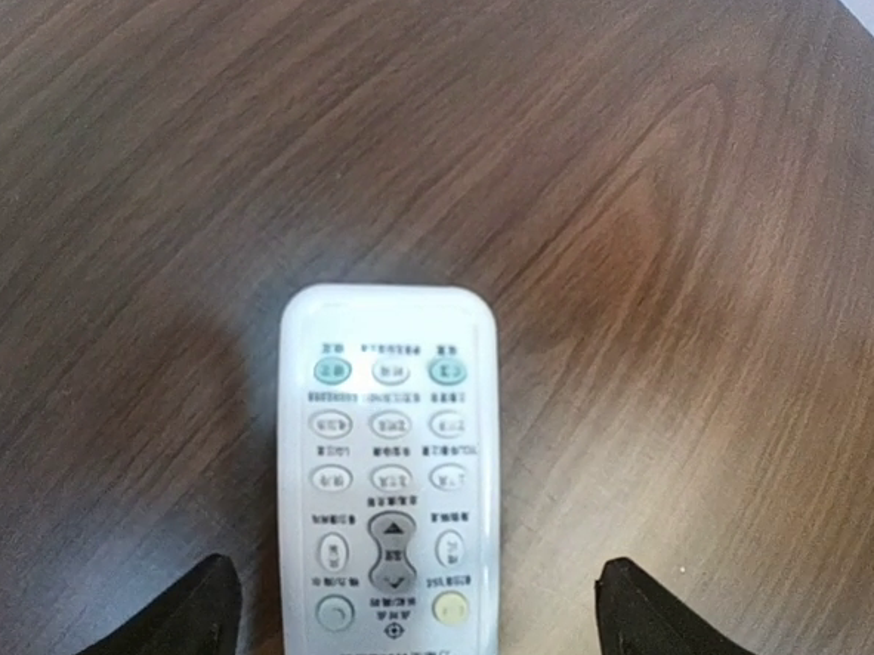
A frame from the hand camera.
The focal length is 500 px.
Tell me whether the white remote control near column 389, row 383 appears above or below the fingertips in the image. Above.
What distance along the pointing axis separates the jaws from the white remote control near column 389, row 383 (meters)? About 0.028 meters.
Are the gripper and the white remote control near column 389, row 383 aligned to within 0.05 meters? Yep.
